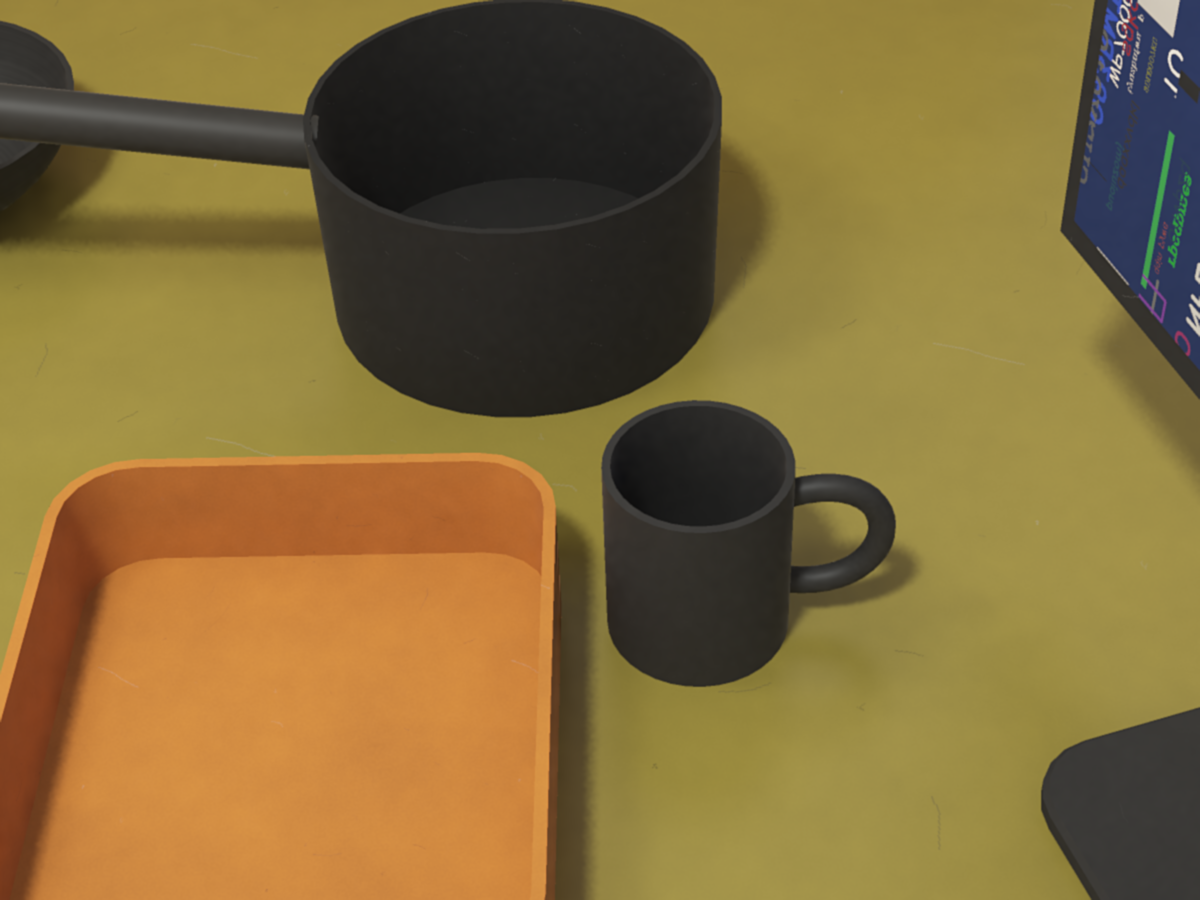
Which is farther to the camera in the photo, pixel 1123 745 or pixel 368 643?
pixel 368 643

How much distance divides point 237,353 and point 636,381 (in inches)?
6.75

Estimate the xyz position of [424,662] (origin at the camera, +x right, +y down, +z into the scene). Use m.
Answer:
(-0.063, 0.076, 0.756)

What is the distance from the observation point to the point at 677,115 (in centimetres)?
90.8

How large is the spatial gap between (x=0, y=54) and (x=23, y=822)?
1.466ft

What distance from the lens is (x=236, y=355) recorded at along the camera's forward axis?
2.922 feet

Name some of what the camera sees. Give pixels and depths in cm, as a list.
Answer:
- pot (480, 159): 96.2 cm

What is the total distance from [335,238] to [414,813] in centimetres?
25.1

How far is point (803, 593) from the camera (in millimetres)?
780

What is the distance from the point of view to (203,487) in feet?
2.538

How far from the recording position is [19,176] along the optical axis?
3.036ft

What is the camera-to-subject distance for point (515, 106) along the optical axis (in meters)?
0.947

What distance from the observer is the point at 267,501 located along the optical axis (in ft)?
2.553

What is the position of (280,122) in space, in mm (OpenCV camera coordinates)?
(-129, -132, 848)

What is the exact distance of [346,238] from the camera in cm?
83.2

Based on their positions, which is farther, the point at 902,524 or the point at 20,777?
the point at 902,524

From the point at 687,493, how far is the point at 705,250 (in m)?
0.134
